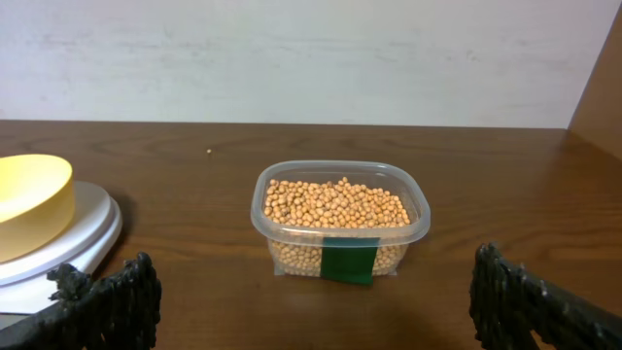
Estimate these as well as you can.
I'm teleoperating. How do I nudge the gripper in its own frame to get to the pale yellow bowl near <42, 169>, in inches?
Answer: Left 10.7 in / down 2.2 in / forward 8.5 in
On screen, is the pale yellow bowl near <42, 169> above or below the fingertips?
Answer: Above
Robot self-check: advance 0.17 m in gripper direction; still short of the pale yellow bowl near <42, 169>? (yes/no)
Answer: Yes
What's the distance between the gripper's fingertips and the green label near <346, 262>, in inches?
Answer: 7.3 in
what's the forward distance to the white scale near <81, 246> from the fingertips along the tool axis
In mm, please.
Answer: 154 mm
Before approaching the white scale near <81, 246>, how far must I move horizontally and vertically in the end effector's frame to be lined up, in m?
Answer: Left 0.204 m / down 0.105 m
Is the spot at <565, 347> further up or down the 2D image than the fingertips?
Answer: Down
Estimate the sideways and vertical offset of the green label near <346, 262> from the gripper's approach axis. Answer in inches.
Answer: Right 1.3 in / down 4.4 in
